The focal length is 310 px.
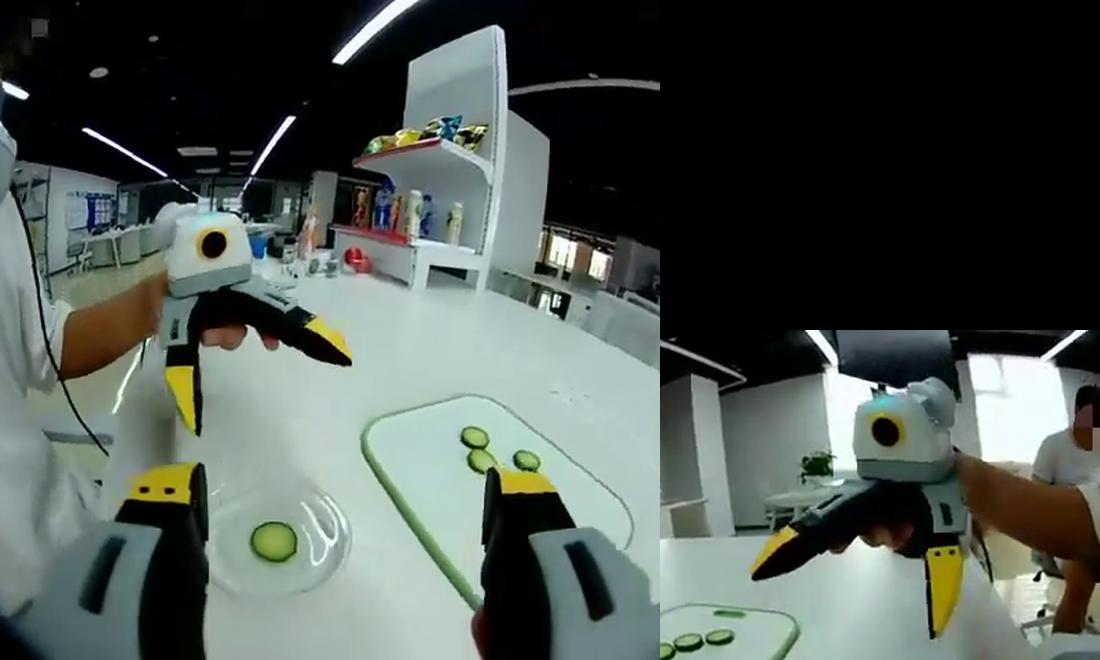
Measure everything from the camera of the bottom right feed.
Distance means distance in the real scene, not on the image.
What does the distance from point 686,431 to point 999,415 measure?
4.758m

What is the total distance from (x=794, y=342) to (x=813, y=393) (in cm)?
105.4

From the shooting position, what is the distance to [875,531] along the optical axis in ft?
0.910

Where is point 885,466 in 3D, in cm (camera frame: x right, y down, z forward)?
(0.5, -2.3, 25.7)

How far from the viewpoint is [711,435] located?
160.21 inches

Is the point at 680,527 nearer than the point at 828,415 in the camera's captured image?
Yes

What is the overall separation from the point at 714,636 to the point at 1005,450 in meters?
5.089

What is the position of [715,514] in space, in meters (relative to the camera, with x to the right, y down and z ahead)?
(-2.318, 0.238, 4.005)

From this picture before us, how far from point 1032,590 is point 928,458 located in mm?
2379

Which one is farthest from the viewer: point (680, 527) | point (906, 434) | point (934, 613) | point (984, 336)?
point (984, 336)

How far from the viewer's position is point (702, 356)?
3.321 metres

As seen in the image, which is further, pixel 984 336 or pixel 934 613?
pixel 984 336

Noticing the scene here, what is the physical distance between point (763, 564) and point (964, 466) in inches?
8.11

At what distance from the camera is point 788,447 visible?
495.9 centimetres

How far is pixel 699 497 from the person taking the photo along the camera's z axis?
377.1cm

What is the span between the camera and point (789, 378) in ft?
16.078

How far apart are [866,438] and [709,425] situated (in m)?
4.622

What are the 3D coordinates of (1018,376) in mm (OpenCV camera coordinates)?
(2438, -1998, 4646)

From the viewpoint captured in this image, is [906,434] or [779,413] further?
[779,413]

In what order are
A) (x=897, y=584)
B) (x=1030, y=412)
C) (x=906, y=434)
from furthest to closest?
1. (x=1030, y=412)
2. (x=897, y=584)
3. (x=906, y=434)

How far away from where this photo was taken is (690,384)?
3666 millimetres

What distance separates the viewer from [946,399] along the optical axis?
0.787ft

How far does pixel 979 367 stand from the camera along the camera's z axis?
471.7 centimetres
